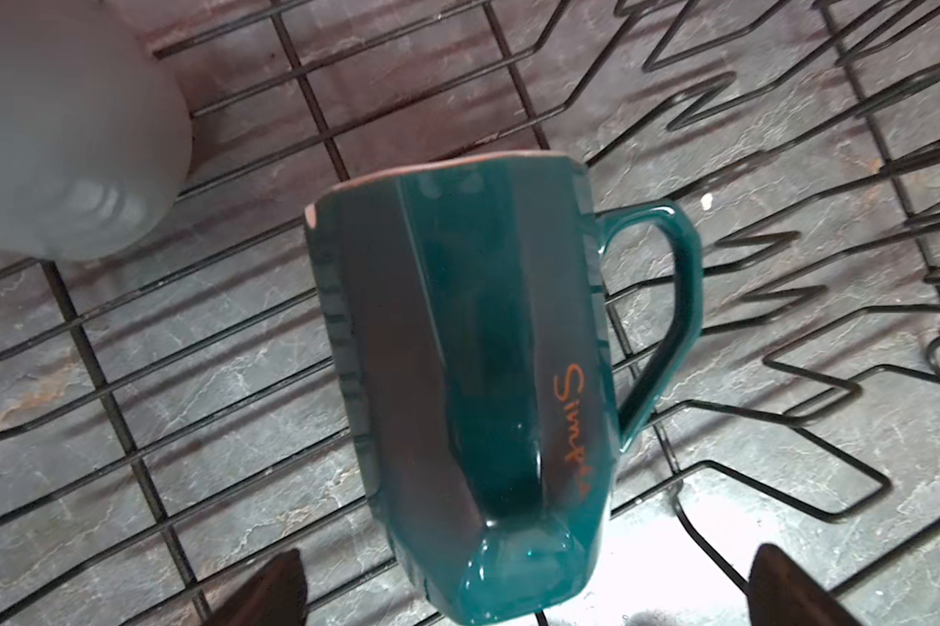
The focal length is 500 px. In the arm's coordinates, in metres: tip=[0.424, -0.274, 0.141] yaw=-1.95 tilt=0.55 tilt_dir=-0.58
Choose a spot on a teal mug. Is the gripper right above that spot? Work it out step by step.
Teal mug: at (475, 352)
Where the gripper would land: (508, 526)
Error right in the image ≈ -0.008 m
Error up in the image ≈ 0.040 m
Image right, in the arm's axes = (cos(yaw), sin(yaw)) = (cos(-1.95), sin(-1.95)) = (-0.370, -0.929)
Image up, in the arm's axes = (-sin(yaw), cos(yaw)) = (0.929, -0.370)
Move = error right × image right + error up × image up = -0.008 × (-0.370, -0.929) + 0.040 × (0.929, -0.370) = (0.040, -0.007) m
Target = tip + move = (0.424, -0.274) + (0.040, -0.007) = (0.464, -0.281) m
Distance to move = √(0.040² + (-0.007)²) = 0.041 m
Lined up (within 0.02 m)? 0.041 ≥ 0.02, so no
